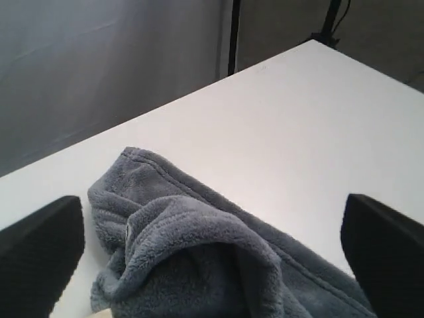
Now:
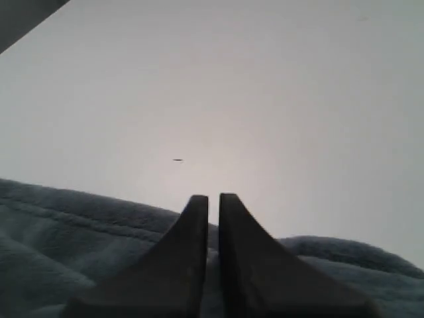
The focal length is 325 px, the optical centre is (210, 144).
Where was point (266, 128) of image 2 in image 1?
out of view
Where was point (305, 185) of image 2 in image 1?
out of view
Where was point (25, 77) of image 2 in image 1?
[230, 115]
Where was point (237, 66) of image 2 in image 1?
[411, 181]
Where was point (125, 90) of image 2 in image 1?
[313, 161]
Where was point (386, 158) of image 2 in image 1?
out of view
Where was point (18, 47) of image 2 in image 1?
[222, 84]
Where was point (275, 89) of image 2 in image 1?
out of view
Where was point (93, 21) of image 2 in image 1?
[284, 86]
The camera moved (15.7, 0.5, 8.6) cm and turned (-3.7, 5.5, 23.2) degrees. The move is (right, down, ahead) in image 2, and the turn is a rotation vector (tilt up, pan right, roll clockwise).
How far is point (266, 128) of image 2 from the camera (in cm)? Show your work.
In image 1: out of view, so can't triangulate
Estimated depth ≈ 25.0 cm
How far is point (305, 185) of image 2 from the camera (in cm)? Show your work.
In image 1: out of view, so can't triangulate
Estimated depth ≈ 21.5 cm
